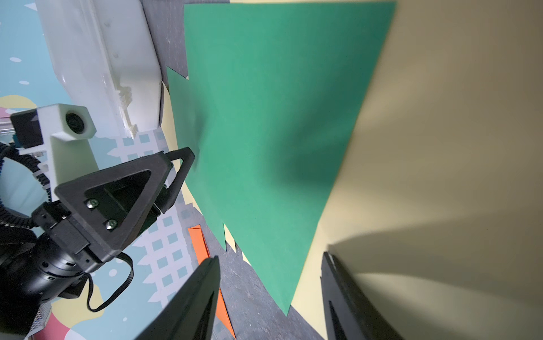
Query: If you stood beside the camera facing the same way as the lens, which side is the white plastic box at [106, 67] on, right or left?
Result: Left.
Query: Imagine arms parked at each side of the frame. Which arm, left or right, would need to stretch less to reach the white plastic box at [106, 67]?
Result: Left.
